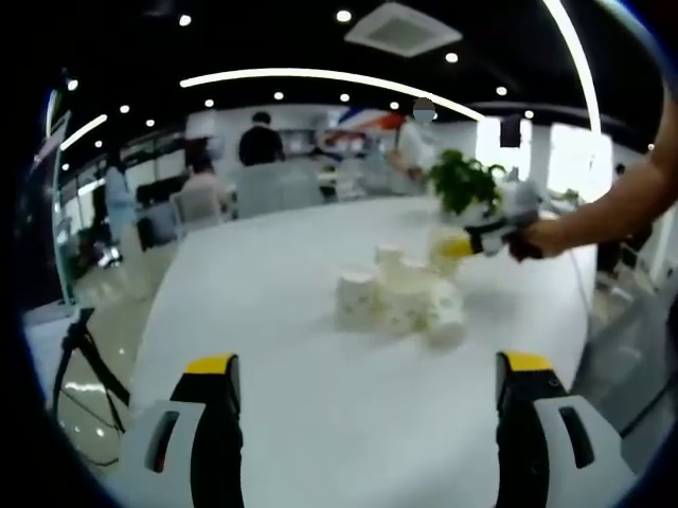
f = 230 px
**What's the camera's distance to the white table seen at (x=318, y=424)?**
19.4 cm.

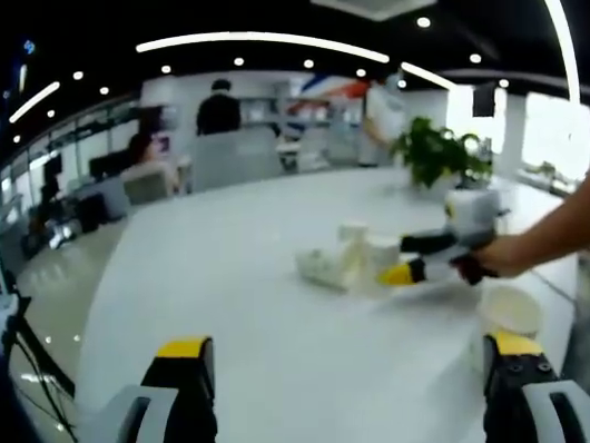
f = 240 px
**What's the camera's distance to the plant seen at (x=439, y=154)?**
65.2 cm.

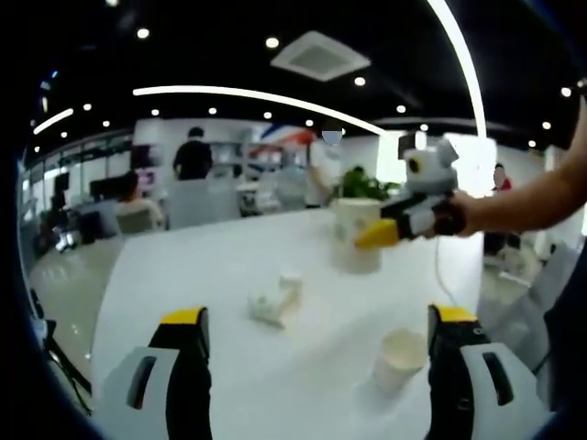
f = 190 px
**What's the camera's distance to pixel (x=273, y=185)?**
277.6 cm.

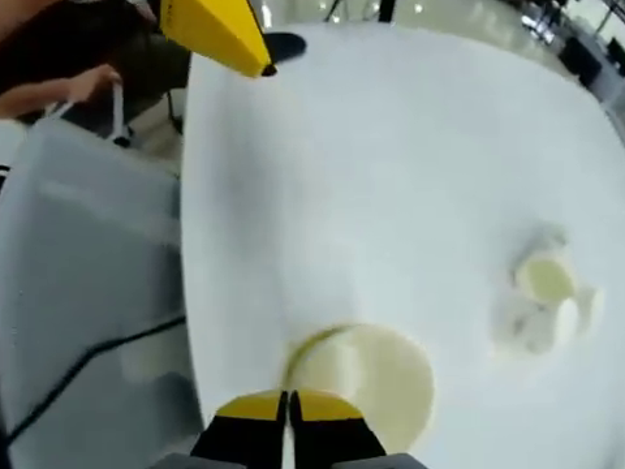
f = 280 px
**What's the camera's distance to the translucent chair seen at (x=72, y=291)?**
15.0 cm.

